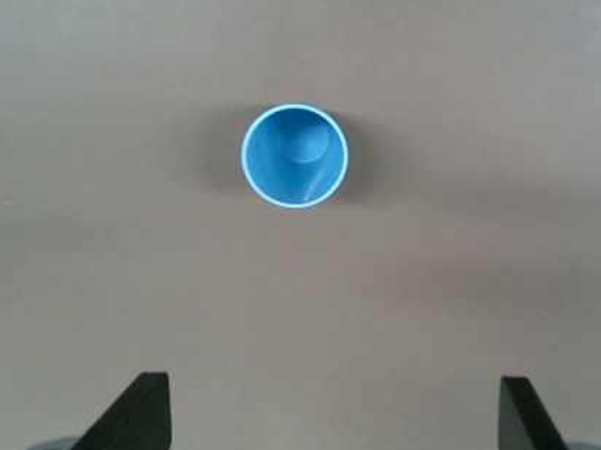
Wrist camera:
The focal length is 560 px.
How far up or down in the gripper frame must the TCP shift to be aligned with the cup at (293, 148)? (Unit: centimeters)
up 5.0
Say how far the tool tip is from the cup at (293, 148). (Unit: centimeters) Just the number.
37.2
